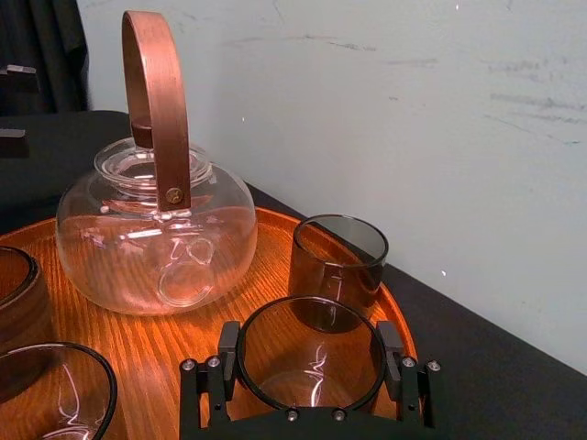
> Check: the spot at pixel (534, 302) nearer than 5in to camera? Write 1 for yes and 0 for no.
0
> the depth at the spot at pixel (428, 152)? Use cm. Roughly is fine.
29cm
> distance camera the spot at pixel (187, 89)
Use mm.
543mm
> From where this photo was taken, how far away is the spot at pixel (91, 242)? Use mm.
231mm
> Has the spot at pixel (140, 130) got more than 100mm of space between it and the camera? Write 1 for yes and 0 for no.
1
